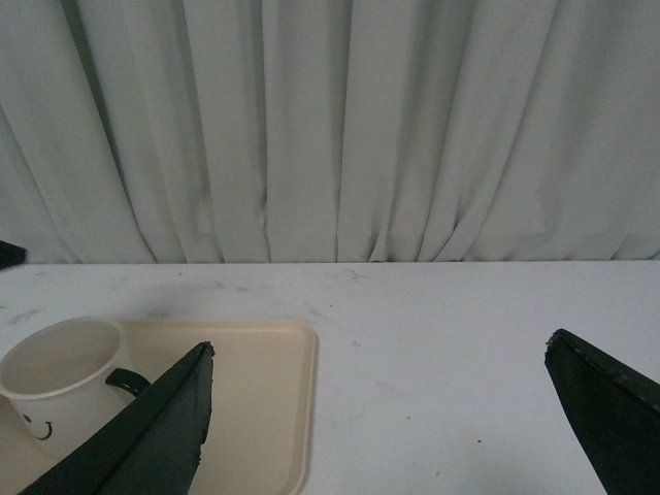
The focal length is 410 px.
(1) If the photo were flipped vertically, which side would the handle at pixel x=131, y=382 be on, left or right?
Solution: left
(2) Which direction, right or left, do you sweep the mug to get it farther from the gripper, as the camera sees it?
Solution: left
